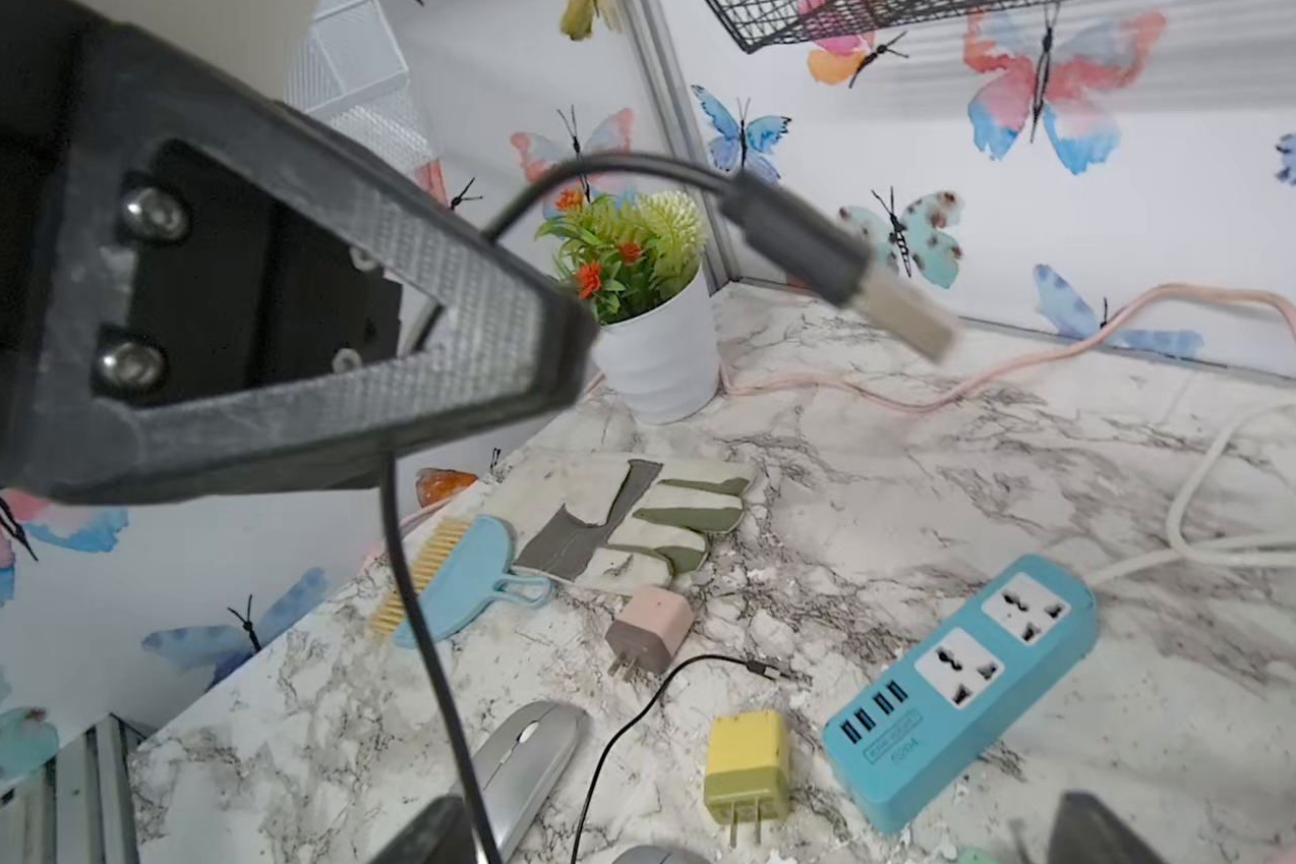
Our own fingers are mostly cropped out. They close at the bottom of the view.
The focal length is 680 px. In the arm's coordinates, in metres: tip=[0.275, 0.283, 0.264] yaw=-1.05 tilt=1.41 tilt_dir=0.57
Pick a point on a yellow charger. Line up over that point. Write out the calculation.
Yellow charger: pixel (746, 761)
Going straight down, the gripper lands: below the image
Error right in the image ≈ -0.063 m
Error up in the image ≈ 0.149 m
Image right, in the arm's axes = (cos(yaw), sin(yaw)) = (cos(-1.05), sin(-1.05)) = (0.498, -0.867)
Image up, in the arm's axes = (-sin(yaw), cos(yaw)) = (0.867, 0.498)
Move = error right × image right + error up × image up = -0.063 × (0.498, -0.867) + 0.149 × (0.867, 0.498) = (0.098, 0.129) m
New position = tip + move = (0.275, 0.283) + (0.098, 0.129) = (0.373, 0.412) m
Distance to move = √(0.098² + 0.129²) = 0.162 m
Lined up before the move (within 0.02 m)? 0.162 ≥ 0.02, so no
